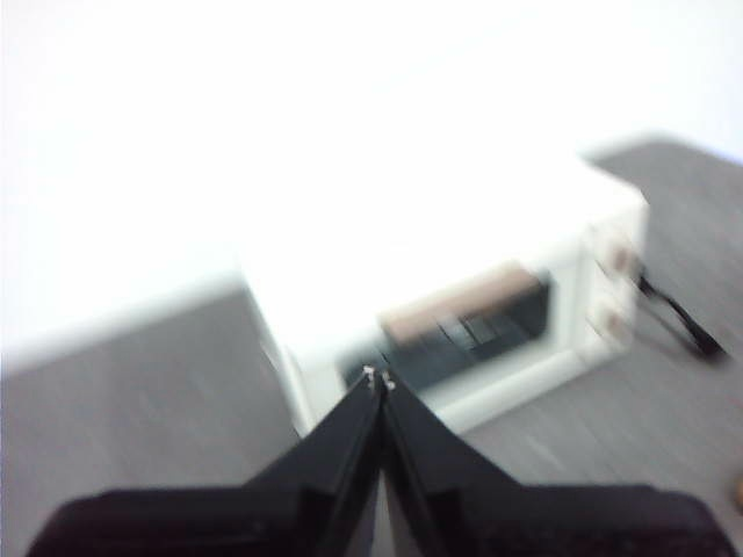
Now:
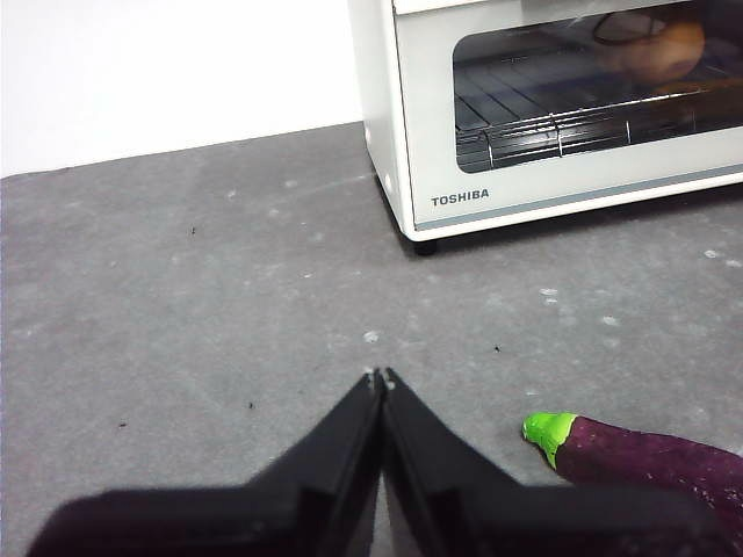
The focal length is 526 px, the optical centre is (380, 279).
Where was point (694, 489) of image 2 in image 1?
out of view
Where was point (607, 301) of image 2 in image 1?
hidden
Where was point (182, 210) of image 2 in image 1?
[108, 435]
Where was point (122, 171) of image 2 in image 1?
[28, 380]
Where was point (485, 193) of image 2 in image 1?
hidden
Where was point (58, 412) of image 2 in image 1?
out of view
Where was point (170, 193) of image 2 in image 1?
[88, 410]
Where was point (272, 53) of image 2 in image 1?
[159, 247]
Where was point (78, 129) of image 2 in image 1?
out of view
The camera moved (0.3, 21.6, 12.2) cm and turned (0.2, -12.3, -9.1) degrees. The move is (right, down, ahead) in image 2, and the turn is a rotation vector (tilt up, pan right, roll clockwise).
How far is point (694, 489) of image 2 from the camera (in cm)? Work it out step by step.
Same point in image 1: out of view, so can't triangulate
Estimated depth ≈ 19.4 cm
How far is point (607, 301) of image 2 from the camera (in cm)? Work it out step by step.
Same point in image 1: hidden, so can't triangulate
Estimated depth ≈ 34.1 cm
